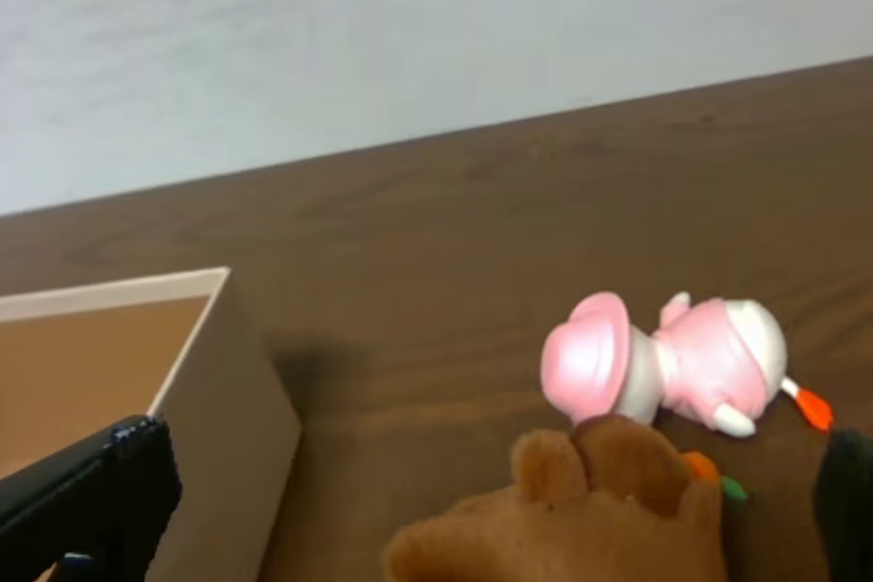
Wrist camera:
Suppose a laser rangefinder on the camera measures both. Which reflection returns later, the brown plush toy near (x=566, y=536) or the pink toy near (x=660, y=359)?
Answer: The pink toy
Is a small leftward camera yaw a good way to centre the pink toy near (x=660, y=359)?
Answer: No
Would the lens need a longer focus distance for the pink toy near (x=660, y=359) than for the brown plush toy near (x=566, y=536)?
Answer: Yes
